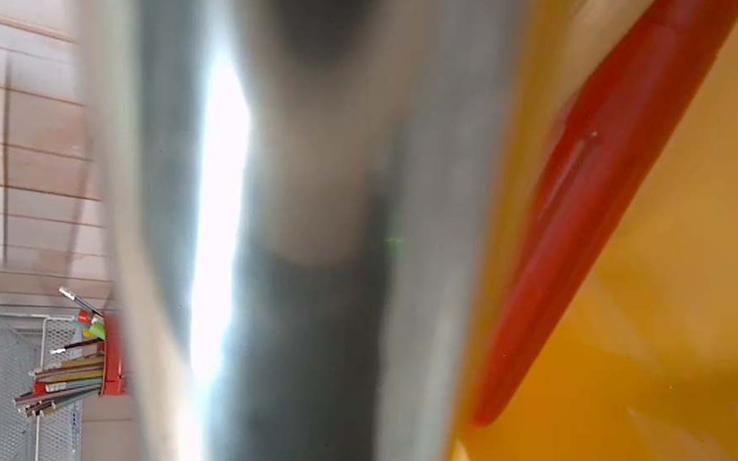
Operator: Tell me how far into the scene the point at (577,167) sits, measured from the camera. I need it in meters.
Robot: 0.144m
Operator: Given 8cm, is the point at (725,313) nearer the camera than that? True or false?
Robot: False
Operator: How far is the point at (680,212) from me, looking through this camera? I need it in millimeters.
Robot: 198mm
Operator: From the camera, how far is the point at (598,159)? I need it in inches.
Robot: 5.6in
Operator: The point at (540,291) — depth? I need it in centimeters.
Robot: 14.9cm
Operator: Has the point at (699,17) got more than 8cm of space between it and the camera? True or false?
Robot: True
